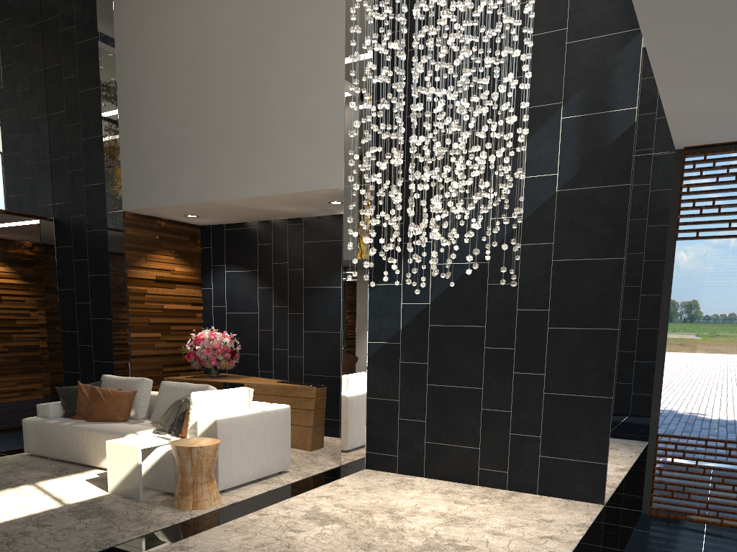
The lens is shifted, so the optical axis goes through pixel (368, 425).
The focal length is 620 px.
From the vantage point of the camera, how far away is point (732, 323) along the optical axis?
461cm

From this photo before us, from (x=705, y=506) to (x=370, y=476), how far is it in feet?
9.50

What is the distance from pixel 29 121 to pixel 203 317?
319cm

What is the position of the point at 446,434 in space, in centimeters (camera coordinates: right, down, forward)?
(74, 9, 588)

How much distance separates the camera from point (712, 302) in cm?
465

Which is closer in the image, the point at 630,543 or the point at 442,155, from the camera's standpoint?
the point at 442,155

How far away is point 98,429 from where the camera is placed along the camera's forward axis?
239 inches

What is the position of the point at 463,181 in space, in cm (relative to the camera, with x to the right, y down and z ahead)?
(62, -157, 400)

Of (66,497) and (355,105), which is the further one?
(66,497)

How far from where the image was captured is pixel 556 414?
534cm

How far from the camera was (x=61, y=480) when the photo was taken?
5710 mm

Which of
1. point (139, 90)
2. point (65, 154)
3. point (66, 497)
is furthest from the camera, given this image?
point (65, 154)

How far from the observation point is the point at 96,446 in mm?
6069

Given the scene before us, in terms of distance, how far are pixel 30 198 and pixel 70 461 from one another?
12.7ft

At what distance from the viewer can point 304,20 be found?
6.04 metres

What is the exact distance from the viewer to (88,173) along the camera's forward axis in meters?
7.85

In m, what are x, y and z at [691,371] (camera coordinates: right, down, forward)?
(2.49, -0.41, 4.78)

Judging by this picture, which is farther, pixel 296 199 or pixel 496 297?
pixel 296 199

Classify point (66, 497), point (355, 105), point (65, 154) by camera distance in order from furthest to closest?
1. point (65, 154)
2. point (66, 497)
3. point (355, 105)

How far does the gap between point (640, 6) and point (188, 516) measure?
4.10 m

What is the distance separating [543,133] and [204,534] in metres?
4.15

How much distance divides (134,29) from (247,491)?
567 cm

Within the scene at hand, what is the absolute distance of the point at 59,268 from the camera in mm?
8383
